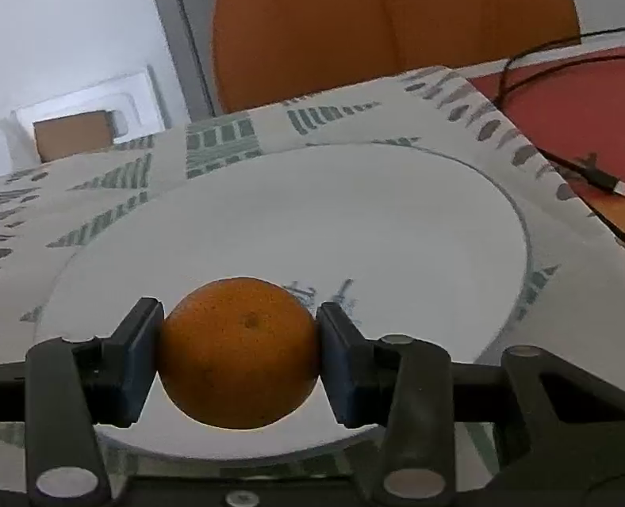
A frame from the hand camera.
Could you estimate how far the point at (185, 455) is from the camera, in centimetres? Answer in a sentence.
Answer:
Relative to the camera, the point at (185, 455) sits at a depth of 16.9 cm.
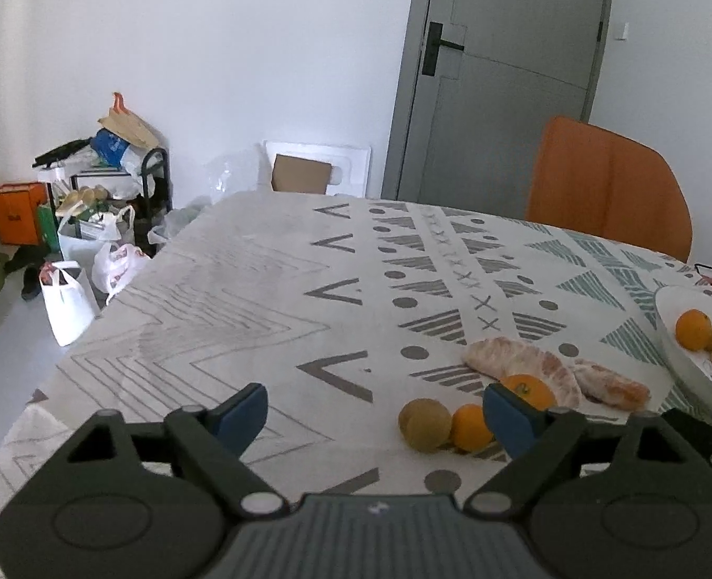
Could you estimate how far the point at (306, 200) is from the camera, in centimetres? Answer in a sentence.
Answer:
Relative to the camera, the point at (306, 200) sits at a depth of 47.3 cm.
